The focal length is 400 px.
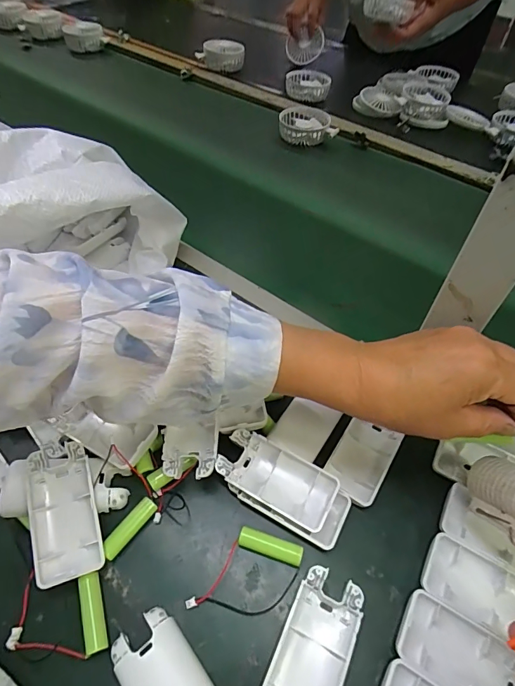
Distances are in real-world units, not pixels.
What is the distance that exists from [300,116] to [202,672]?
821 millimetres

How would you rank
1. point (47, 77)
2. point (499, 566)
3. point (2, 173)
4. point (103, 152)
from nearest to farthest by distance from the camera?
1. point (499, 566)
2. point (2, 173)
3. point (103, 152)
4. point (47, 77)

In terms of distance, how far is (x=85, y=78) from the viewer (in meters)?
0.823

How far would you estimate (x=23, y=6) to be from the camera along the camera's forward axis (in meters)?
0.859

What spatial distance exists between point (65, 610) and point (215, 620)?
11.2 cm

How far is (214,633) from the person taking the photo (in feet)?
0.914

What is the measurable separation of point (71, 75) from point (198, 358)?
0.882m

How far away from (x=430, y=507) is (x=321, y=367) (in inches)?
7.14

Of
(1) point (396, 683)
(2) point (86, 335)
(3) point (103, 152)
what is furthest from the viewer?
(3) point (103, 152)

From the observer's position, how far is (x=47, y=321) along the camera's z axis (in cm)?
22.1

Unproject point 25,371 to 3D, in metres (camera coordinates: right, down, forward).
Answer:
(-0.128, 0.016, 0.221)

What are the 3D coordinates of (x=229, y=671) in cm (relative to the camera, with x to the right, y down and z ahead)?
(-1.9, 21.7, 26.5)

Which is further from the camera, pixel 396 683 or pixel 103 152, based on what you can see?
pixel 103 152

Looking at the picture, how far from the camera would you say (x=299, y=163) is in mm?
699

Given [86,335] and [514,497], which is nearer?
[86,335]

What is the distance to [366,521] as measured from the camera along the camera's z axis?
0.322m

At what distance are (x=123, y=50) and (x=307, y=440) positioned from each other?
969mm

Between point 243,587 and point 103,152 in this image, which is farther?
point 103,152

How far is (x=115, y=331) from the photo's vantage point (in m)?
0.224

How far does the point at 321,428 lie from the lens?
35.7cm

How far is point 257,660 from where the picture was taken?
0.268 m

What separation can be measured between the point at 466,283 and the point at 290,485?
20.1 centimetres

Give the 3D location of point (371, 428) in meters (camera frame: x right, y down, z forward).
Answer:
(0.106, 0.079, 0.371)
